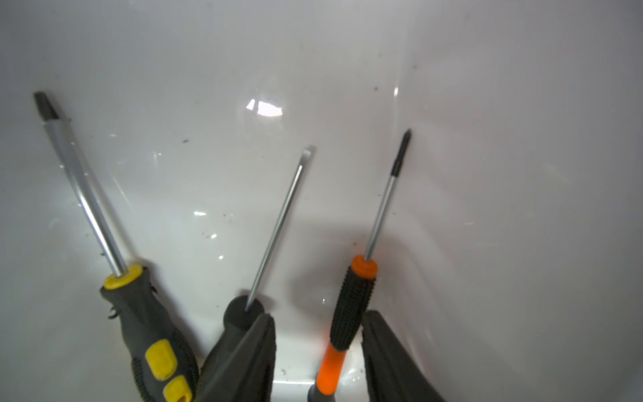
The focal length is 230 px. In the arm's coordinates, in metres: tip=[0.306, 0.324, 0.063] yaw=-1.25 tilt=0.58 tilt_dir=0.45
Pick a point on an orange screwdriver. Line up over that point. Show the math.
Orange screwdriver: at (350, 314)
Spot straight below the gripper: (323, 305)
Error right in the image ≈ 0.014 m
Error up in the image ≈ 0.001 m
Image right, in the arm's axes = (cos(yaw), sin(yaw)) = (cos(-1.25), sin(-1.25)) = (0.315, -0.949)
Image up, in the arm's axes = (-sin(yaw), cos(yaw)) = (0.949, 0.315)
Move = error right × image right + error up × image up = 0.014 × (0.315, -0.949) + 0.001 × (0.949, 0.315) = (0.005, -0.013) m
Target = tip + move = (0.306, 0.324) + (0.005, -0.013) = (0.311, 0.311) m
Length of the move = √(0.005² + (-0.013)²) = 0.014 m
Lined up before moving (within 0.02 m)? 0.014 < 0.02, so yes
